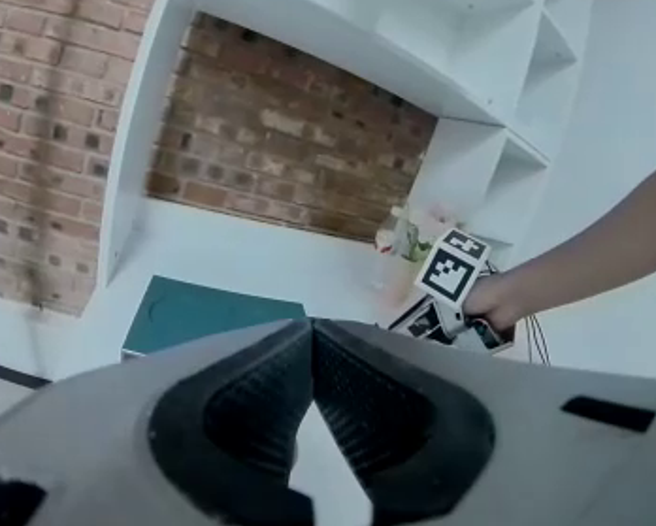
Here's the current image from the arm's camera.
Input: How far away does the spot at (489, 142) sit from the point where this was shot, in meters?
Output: Somewhere near 0.579 meters.
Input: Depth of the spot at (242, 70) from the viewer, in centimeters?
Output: Around 53.5 centimeters.
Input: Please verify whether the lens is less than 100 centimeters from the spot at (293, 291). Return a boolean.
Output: true
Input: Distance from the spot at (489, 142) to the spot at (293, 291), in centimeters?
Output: Looks like 56.9 centimeters.
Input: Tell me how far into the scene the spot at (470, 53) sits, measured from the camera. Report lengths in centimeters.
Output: Somewhere near 57.9 centimeters.
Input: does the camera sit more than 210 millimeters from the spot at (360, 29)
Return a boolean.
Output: true
